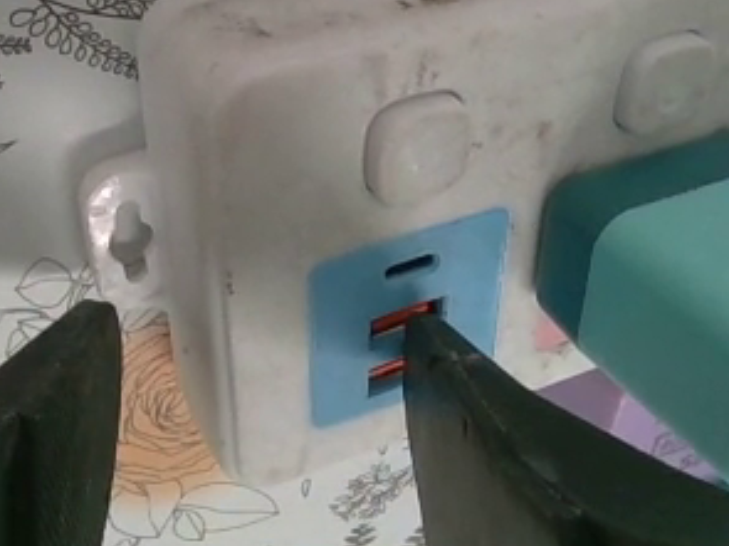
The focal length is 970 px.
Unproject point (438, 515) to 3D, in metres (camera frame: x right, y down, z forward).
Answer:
(0.008, 0.028, 0.117)

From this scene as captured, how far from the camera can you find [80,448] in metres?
0.116

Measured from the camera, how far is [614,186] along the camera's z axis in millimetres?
148

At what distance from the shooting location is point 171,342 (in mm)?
173

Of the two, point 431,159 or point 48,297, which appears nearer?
point 431,159

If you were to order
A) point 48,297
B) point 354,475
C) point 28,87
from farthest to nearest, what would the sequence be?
1. point 354,475
2. point 48,297
3. point 28,87

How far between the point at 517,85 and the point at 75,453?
0.076 metres

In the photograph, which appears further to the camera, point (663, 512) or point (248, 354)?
point (248, 354)

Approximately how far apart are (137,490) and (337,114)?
0.102 meters

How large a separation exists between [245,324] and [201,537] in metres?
0.090

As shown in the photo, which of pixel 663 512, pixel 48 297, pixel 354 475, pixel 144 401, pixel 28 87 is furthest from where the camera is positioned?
pixel 354 475

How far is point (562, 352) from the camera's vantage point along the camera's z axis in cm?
17.6

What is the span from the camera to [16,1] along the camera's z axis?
0.124 metres

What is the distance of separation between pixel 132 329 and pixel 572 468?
0.099 meters

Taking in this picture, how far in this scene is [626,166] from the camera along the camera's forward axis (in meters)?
0.152

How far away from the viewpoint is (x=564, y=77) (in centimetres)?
13.8

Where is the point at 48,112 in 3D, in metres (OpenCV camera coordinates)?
(-0.046, -0.023, 0.136)

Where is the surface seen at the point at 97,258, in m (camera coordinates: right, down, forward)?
(-0.042, -0.002, 0.150)

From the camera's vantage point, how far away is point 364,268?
0.461 ft

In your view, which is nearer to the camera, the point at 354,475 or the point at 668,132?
the point at 668,132

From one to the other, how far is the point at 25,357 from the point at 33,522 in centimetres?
2.8

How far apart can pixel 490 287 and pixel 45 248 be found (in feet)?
0.232

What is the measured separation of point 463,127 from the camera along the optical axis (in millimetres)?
132
